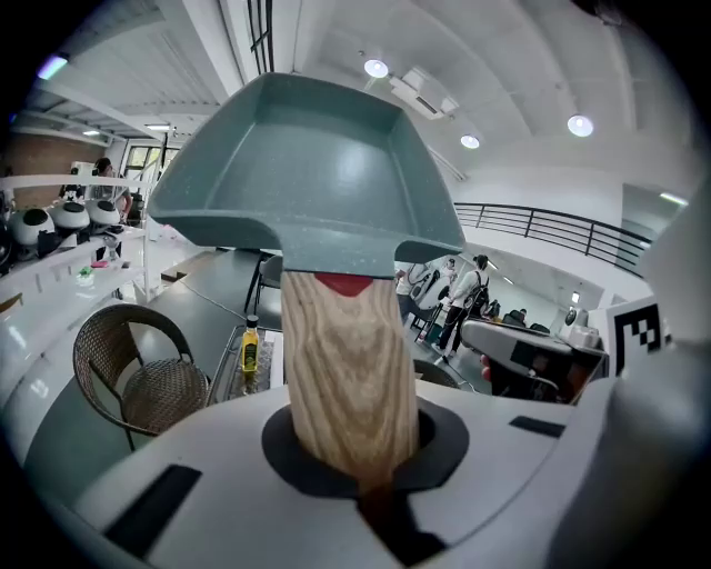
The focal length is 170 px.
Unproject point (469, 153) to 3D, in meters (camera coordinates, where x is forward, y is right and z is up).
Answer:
(4.348, 3.929, 4.725)

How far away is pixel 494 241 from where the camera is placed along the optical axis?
3.585 m

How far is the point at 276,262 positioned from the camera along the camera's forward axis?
1.492 metres

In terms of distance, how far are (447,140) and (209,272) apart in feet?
24.052

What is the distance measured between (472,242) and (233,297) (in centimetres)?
558.1

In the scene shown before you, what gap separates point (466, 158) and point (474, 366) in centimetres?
659.7

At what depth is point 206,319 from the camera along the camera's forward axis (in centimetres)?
134.5

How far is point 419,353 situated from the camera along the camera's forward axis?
90.49 inches

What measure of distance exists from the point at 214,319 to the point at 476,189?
6941mm

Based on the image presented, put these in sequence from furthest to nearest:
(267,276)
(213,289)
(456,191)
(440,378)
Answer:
(456,191) → (213,289) → (267,276) → (440,378)

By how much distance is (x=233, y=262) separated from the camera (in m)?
2.981

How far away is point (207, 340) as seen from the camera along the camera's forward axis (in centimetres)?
114.1

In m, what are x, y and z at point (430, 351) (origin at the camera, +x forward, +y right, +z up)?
(2.469, 1.157, -1.029)

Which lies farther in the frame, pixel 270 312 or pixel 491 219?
pixel 491 219

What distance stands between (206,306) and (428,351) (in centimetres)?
307.9

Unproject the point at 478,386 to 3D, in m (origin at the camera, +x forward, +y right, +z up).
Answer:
(1.922, 1.742, -1.434)

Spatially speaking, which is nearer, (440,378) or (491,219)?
(440,378)

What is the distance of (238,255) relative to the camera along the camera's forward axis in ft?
11.437

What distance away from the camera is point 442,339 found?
8.388 feet

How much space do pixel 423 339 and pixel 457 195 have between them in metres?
5.251

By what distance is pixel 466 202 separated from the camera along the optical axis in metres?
4.588

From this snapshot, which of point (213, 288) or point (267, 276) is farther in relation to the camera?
point (213, 288)

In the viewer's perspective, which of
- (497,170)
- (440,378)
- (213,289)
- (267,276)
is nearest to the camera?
(440,378)
